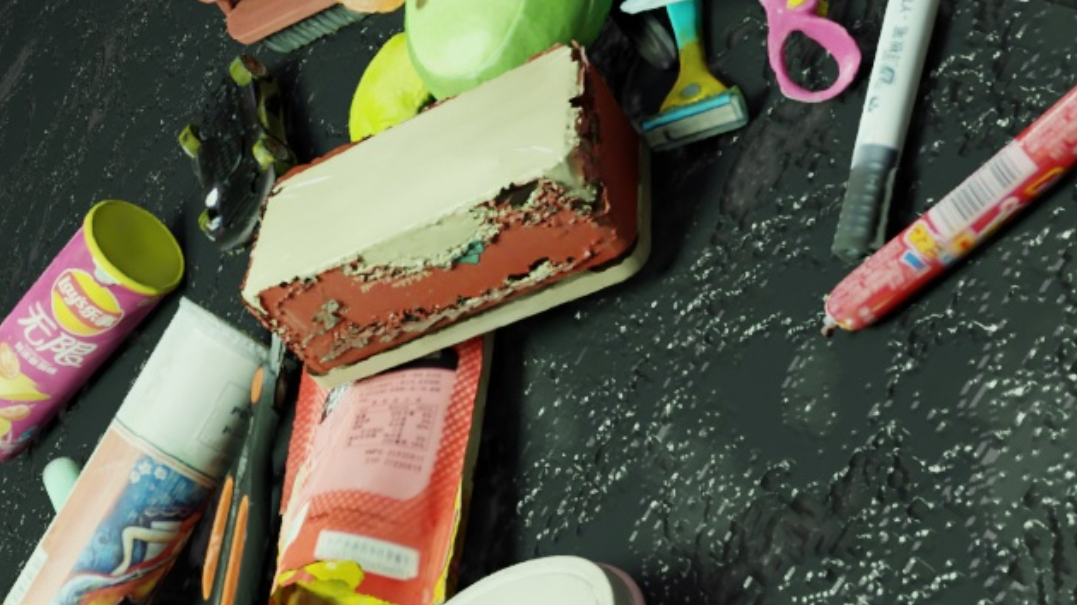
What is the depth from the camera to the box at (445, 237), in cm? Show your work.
Edge pixels: (256, 320), (641, 136)
True size across the view ~ 17.9 cm
Apparent size = sqrt((641 - 256)**2 + (320 - 136)**2) = 427 px
Focal length ~ 1570 px
Depth = focal length * true size / apparent size = 1570 * 17.9 / 427 = 65.8 cm
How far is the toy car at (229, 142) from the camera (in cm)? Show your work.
Edge pixels: (250, 55), (222, 252)
True size across the view ~ 11.9 cm
Apparent size = sqrt((250 - 222)**2 + (252 - 55)**2) = 199 px
Depth = focal length * true size / apparent size = 1570 * 11.9 / 199 = 93.9 cm
